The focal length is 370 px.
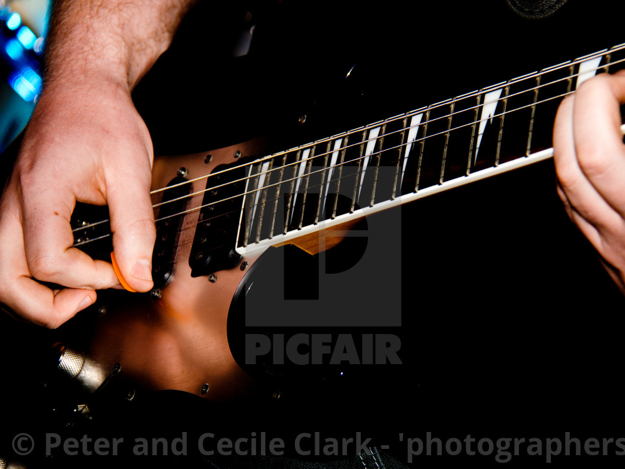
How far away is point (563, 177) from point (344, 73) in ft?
1.66

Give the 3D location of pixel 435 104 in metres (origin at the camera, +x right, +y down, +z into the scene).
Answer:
(0.22, -0.24, 0.67)

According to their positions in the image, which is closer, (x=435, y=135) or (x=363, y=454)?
(x=435, y=135)

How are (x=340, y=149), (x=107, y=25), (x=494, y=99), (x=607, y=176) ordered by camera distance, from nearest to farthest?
(x=607, y=176), (x=494, y=99), (x=340, y=149), (x=107, y=25)

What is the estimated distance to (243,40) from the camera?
37.6 inches

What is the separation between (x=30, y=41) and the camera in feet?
8.18

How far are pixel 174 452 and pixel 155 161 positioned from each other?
2.42 ft

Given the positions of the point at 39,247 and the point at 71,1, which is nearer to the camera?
the point at 39,247

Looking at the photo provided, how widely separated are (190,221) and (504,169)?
699 millimetres

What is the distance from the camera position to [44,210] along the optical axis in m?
0.71

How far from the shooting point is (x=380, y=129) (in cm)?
72

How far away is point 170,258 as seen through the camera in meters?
0.91

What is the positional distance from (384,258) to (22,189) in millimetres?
744

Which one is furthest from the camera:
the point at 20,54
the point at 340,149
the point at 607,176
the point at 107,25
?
the point at 20,54

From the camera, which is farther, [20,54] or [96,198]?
[20,54]

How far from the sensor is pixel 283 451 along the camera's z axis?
31.5 inches

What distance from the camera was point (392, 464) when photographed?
2.61 ft

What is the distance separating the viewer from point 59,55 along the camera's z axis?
3.20 feet

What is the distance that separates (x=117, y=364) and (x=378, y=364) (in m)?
0.63

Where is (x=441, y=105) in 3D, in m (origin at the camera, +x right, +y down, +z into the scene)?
(0.23, -0.23, 0.66)

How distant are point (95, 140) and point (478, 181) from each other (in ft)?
2.41

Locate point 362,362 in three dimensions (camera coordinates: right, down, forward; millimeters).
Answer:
(102, 259, 749)

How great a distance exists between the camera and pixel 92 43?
96 cm
